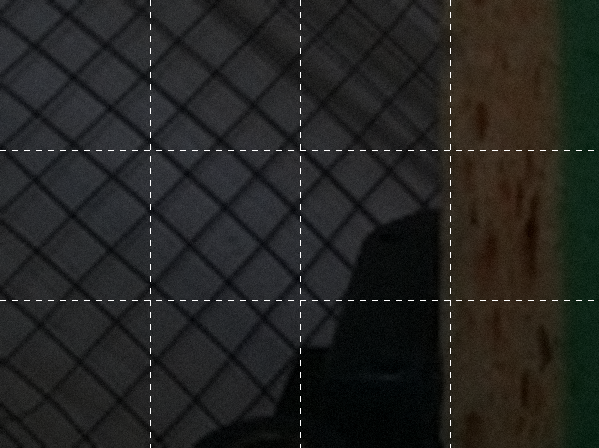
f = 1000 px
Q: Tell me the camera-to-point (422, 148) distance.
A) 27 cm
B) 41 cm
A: A
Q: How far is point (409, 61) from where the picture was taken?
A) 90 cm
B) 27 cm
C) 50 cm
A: B
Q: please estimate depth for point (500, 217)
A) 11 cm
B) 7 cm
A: B
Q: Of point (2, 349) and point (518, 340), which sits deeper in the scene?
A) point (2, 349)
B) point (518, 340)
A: A
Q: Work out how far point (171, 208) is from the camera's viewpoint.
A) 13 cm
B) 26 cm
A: B
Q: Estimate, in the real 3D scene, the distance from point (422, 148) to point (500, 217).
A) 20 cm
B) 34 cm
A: A
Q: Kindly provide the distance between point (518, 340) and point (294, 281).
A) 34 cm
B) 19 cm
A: B
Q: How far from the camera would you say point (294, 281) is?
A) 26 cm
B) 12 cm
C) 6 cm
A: A
